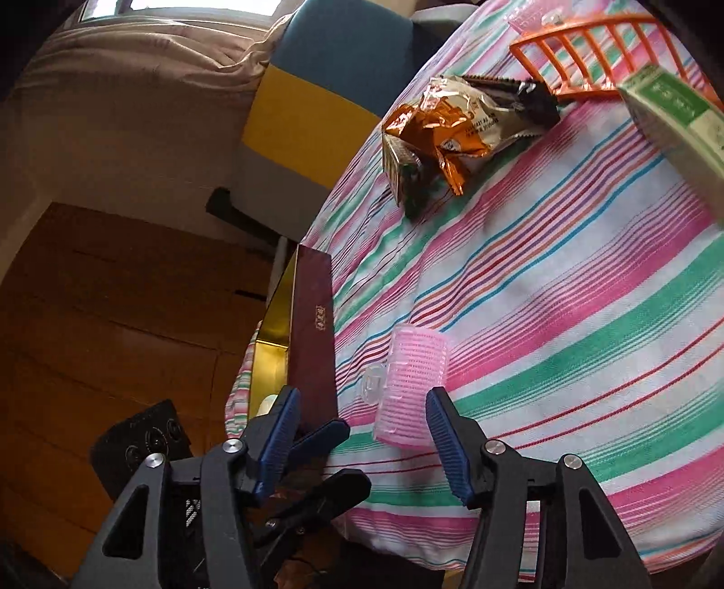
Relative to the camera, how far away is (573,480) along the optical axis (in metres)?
0.050

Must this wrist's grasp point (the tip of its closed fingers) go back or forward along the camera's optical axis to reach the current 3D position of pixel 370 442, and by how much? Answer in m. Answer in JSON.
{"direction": "forward", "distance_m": 0.068}

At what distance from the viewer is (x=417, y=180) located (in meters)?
0.208

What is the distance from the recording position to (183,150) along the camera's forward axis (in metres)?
1.000

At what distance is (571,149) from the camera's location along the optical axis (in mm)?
97

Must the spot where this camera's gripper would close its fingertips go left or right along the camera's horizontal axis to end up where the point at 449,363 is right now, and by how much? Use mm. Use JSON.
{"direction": "right", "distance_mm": 49}

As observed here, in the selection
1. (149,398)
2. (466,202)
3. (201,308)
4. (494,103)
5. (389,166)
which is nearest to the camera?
(494,103)

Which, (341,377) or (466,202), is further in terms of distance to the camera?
(341,377)

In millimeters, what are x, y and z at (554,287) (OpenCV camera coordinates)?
(86, -14, 102)

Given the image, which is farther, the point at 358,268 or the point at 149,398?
the point at 149,398

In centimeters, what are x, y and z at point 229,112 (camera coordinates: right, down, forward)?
(-58.1, -90.8, 87.1)

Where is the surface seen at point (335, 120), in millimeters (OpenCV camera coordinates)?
(-88, -686, 788)

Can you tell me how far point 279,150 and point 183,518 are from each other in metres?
1.149

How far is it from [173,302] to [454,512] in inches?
65.15

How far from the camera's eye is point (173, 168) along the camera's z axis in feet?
3.561

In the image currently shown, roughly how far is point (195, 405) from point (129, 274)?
2.948ft

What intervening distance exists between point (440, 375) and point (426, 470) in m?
0.056

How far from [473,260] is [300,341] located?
19.3 centimetres

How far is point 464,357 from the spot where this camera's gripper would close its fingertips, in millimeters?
58

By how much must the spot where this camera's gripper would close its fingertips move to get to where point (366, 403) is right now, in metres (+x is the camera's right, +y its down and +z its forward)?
(0.003, 0.031, 0.087)

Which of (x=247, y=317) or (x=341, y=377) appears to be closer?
(x=341, y=377)

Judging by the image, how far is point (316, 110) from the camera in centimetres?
75.9

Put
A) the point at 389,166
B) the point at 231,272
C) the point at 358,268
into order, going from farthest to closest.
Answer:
the point at 231,272 > the point at 358,268 > the point at 389,166

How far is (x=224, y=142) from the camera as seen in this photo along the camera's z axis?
102.4 centimetres

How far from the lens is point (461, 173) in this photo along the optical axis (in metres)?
0.153

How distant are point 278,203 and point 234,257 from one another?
2.307 ft

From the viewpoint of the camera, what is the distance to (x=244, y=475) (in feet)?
0.210
